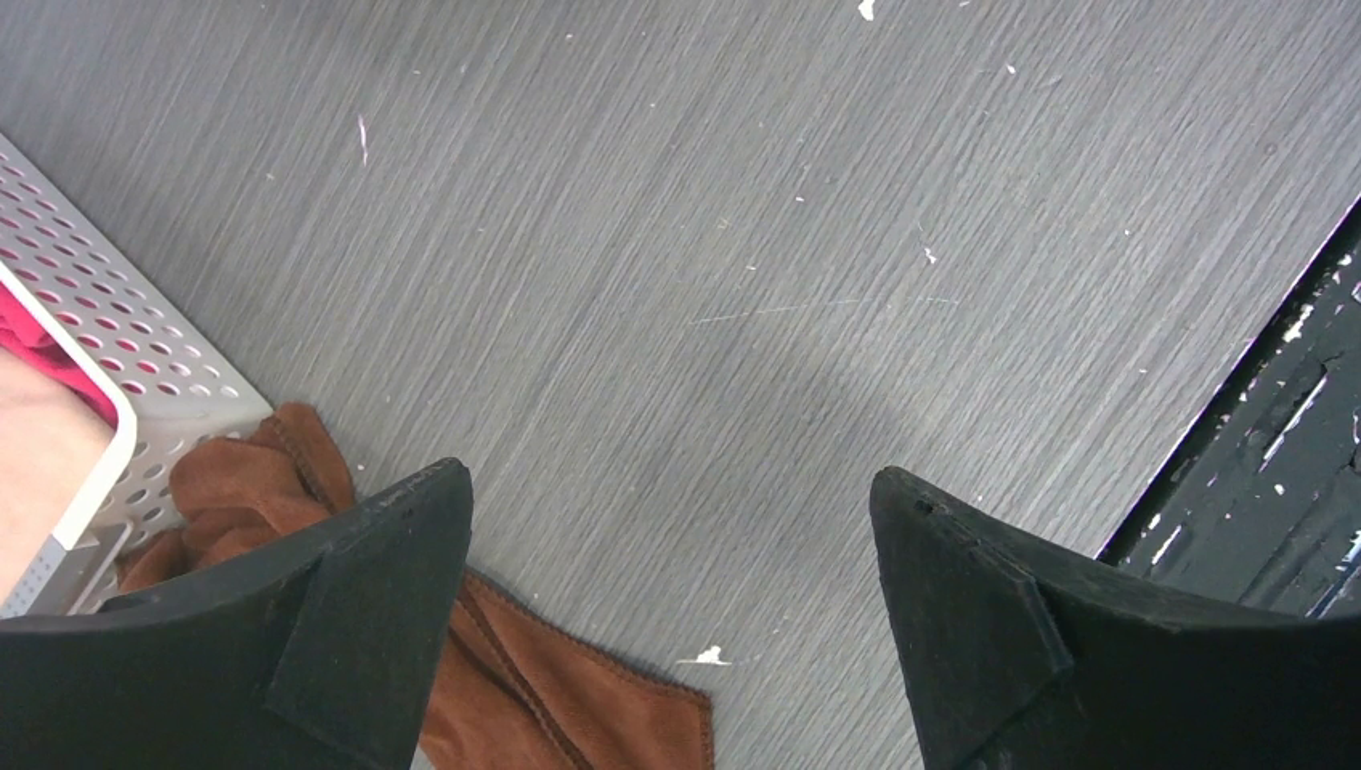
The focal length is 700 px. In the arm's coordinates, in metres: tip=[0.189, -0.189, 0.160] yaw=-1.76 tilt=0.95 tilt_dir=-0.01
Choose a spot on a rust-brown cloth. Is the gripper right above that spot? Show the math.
Rust-brown cloth: at (541, 705)
Going straight down, the gripper lands at: (756, 449)
Offset right in the image: about -0.091 m
Offset up in the image: about -0.110 m
Image right, in the arm's axes = (cos(yaw), sin(yaw)) = (cos(-1.76), sin(-1.76)) = (-0.188, -0.982)
Image up, in the arm's axes = (-sin(yaw), cos(yaw)) = (0.982, -0.188)
Move = offset right * image right + offset up * image up = -0.091 * (-0.188, -0.982) + (-0.110) * (0.982, -0.188) = (-0.091, 0.110) m
New position = tip + move = (0.189, -0.189) + (-0.091, 0.110) = (0.098, -0.079) m
Length of the move = sqrt((-0.091)^2 + 0.110^2) = 0.143 m
Lined up (within 0.02 m)? 0.143 >= 0.02, so no
